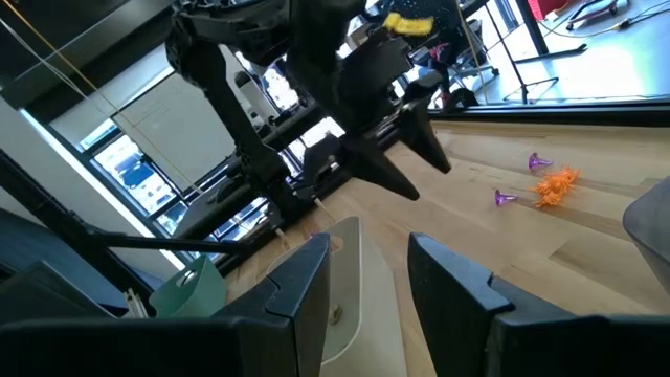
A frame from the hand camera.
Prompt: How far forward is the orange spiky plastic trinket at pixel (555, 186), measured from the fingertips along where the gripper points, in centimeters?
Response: The remaining forward travel before the fingers are even with the orange spiky plastic trinket at pixel (555, 186) is 23.0 centimeters.

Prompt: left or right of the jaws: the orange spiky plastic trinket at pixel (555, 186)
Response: Horizontally, the orange spiky plastic trinket at pixel (555, 186) is offset from the gripper to the right.

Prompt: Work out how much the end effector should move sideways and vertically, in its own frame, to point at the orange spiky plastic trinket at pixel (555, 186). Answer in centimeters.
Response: To center the orange spiky plastic trinket at pixel (555, 186) on the tool axis, the gripper moves 20.9 centimeters right and 6.4 centimeters down.

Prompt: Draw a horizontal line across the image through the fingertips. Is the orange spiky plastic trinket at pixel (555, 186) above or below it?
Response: The orange spiky plastic trinket at pixel (555, 186) appears above the fingertips in the image.

